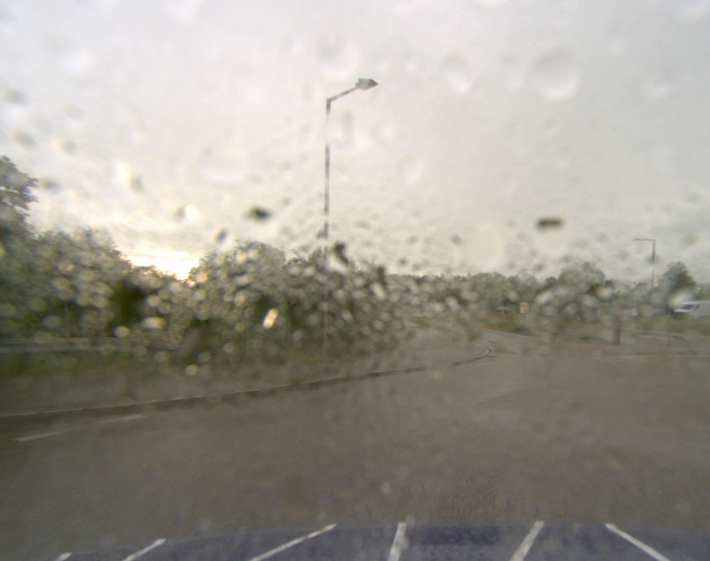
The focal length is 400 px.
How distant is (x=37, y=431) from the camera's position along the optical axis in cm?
636

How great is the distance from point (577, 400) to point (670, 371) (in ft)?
18.4

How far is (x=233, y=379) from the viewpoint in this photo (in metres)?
10.0

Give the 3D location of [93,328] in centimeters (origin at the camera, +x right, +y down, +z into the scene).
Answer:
(-1093, 214, 1862)

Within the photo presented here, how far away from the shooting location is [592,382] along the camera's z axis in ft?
30.3

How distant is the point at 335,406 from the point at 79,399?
4627mm

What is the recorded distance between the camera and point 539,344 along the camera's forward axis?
21.1 meters

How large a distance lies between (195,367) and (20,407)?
3.70m

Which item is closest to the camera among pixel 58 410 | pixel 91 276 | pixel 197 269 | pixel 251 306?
pixel 58 410

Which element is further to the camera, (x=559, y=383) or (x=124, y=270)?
(x=124, y=270)

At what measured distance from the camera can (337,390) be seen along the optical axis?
928 centimetres

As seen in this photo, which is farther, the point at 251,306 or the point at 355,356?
the point at 251,306

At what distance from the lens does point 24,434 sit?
6.29 m

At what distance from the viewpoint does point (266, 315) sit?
20661 mm

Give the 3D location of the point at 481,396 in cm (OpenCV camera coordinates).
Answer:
(269, 243, 801)

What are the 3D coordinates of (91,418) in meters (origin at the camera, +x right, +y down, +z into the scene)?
(-4.10, 2.21, 6.76)

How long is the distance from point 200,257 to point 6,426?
67.1 ft

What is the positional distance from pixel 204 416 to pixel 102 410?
164 centimetres

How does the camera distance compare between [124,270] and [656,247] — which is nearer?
[124,270]

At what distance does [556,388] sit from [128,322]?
59.0 feet

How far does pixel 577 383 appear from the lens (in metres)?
9.16

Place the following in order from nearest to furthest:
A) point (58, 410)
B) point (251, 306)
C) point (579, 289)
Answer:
point (58, 410), point (251, 306), point (579, 289)

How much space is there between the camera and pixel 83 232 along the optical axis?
1975 centimetres
